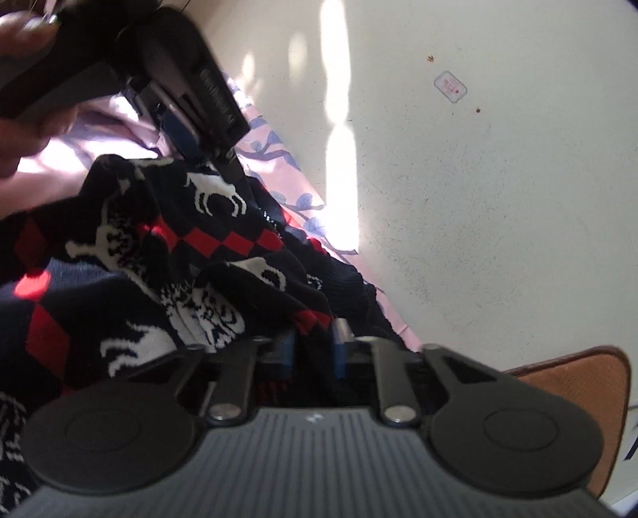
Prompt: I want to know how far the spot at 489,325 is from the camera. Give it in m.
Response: 0.28

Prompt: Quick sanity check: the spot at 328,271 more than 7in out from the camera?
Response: Yes.

